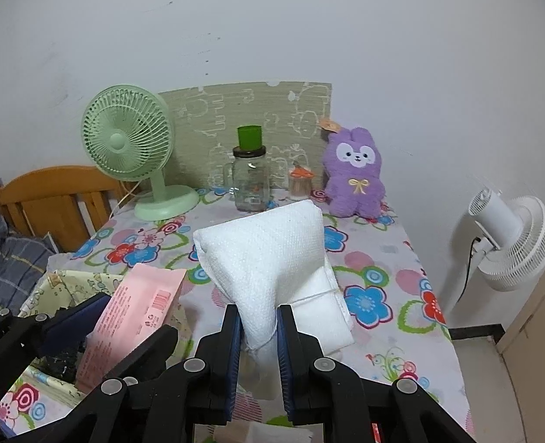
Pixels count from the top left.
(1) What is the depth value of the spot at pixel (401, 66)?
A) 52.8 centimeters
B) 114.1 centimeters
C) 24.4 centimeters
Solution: A
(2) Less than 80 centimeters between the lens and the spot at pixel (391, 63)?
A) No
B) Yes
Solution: B
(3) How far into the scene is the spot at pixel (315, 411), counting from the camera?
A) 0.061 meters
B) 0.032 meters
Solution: A
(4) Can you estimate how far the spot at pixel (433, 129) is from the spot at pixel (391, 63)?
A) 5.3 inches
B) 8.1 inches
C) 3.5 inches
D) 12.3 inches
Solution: B
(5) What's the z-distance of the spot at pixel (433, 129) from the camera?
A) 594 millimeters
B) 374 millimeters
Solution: A
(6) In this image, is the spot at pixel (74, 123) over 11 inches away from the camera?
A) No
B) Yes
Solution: B
